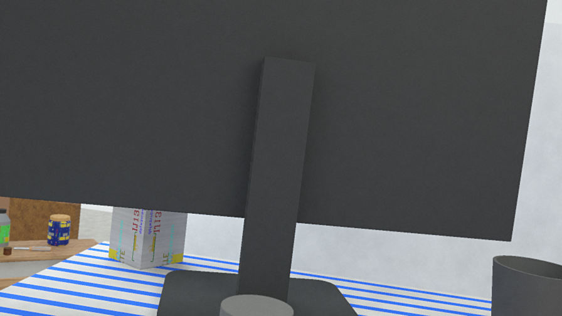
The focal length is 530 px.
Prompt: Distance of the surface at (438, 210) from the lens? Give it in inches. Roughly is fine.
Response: 25 inches.

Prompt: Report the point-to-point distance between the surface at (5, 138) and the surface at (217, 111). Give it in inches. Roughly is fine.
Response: 9 inches.

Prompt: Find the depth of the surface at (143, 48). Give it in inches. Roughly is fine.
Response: 22 inches.

